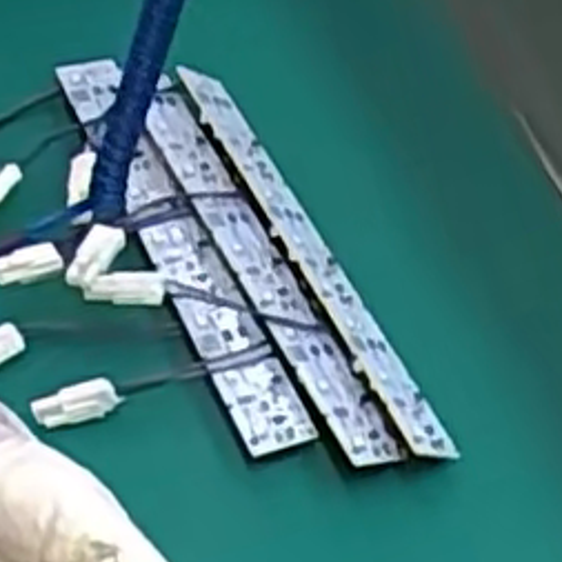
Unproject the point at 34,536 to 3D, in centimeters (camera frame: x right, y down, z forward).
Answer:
(-4.1, 4.3, 23.1)

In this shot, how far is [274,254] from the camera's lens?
49.4 centimetres

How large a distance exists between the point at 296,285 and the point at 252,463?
69 mm

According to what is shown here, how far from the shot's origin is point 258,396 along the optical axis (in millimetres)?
456

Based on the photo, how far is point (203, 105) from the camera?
53.6 cm

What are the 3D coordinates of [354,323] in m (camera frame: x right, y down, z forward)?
(0.025, 0.015, 0.472)

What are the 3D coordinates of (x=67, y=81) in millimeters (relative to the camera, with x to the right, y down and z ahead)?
(-85, -80, 547)

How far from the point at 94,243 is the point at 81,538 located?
9.55 inches

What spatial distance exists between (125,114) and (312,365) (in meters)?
0.132

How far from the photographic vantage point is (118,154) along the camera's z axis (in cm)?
36.9

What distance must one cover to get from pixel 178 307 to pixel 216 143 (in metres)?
0.088

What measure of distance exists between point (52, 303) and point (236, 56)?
0.802ft

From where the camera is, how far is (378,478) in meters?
0.446

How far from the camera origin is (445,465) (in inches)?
17.53

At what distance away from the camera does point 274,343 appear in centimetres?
46.5

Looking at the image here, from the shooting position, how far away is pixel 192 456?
0.449 meters

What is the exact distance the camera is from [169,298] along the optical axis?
0.468 metres
